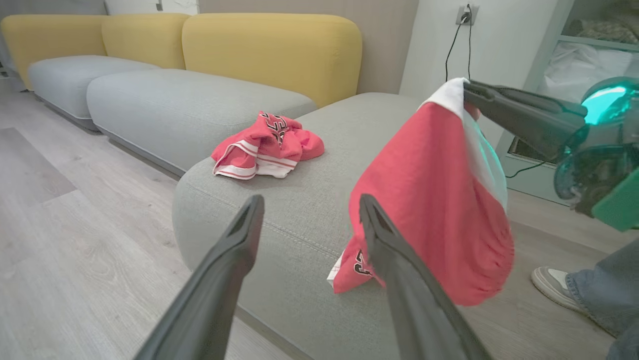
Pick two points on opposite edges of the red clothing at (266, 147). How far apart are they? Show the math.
True size ~ 19.3 cm
Opposite edges: (222, 175), (301, 126)
Size in pixels = sqrt((301 - 222)**2 + (175 - 126)**2) = 93 px
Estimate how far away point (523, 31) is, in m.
1.03
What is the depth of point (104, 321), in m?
0.56
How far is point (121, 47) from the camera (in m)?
2.02
